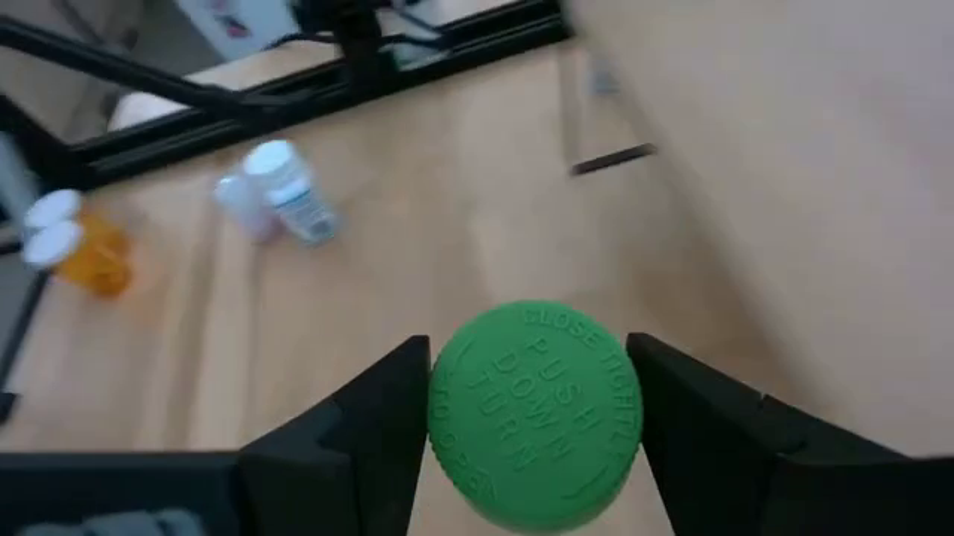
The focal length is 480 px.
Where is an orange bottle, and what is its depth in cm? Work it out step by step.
Position in the image: (64, 250)
Edge pixels: (69, 281), (90, 233)
Span in pixels = √((90 − 69)² + (281 − 233)²) = 52 px
Physical span ≈ 4.6 cm
Distance from the camera = focal length × physical span / span in pixels = 480 × 4.6 / 52 = 42.5 cm
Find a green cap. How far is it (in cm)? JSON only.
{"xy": [534, 404], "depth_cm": 9.6}
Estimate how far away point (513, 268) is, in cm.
36.8
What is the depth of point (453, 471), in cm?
9.3
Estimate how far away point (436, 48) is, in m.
0.518
